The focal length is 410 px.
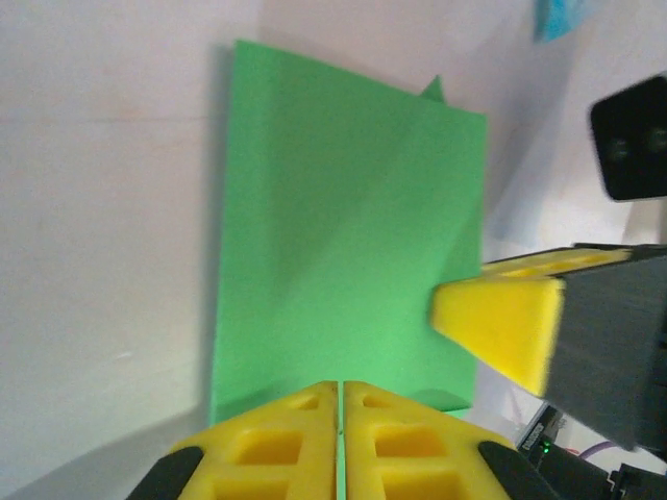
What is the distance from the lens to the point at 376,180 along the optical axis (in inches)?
4.30

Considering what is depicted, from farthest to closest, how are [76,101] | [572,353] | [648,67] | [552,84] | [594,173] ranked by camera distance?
1. [648,67]
2. [594,173]
3. [552,84]
4. [572,353]
5. [76,101]

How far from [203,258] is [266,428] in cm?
3.5

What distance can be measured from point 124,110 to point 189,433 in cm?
6.9

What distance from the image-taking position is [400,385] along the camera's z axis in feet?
0.45

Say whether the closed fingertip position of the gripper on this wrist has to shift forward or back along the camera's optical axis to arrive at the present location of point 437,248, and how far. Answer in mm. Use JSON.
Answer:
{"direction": "forward", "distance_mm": 39}

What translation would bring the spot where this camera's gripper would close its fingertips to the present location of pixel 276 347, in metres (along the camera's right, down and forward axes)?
(-0.015, -0.011, 0.005)

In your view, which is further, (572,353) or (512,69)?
(512,69)

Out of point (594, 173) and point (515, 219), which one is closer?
point (515, 219)

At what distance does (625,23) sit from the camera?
0.26m

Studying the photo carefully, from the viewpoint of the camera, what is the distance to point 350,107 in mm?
96

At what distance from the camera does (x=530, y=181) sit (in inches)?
8.29

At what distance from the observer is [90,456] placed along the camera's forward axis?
7.6 cm

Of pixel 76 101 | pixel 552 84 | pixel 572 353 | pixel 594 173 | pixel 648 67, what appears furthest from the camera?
pixel 648 67

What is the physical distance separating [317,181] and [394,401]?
1.98 inches

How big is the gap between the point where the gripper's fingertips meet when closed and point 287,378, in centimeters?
1.7

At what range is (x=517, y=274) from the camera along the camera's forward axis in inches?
5.36

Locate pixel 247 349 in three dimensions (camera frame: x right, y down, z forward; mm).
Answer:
(-20, 23, 93)

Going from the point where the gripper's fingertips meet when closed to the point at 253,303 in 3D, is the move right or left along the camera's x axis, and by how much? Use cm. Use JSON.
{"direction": "left", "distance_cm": 1.9}

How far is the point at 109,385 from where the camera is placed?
0.07 m

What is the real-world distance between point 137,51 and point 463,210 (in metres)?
0.10

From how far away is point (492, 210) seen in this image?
0.18 m

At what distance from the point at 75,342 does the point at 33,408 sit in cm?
1.2

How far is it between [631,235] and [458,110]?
574 millimetres

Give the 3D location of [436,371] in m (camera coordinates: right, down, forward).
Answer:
(0.037, 0.044, 0.147)

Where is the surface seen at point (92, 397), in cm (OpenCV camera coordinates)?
(-4.4, 2.7, 7.3)

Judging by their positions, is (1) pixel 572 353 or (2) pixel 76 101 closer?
(2) pixel 76 101
